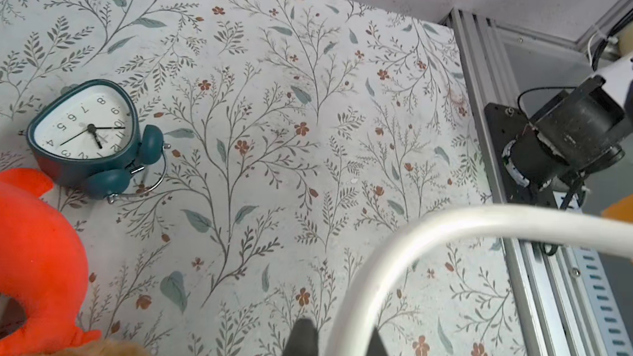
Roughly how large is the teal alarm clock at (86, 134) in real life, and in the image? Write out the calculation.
Physical size ≈ 9.3 cm
Edge pixels: (55, 100), (130, 182)
Apparent size = √((130 − 55)² + (182 − 100)²) = 111 px
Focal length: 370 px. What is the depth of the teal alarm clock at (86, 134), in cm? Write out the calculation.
Depth = focal length × physical size / apparent size = 370 × 9.3 / 111 = 31.0 cm
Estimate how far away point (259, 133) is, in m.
0.43
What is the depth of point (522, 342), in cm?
38.0
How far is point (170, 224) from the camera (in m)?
0.35
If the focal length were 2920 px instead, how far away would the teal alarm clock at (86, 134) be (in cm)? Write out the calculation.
Depth = focal length × physical size / apparent size = 2920 × 9.3 / 111 = 244.6 cm
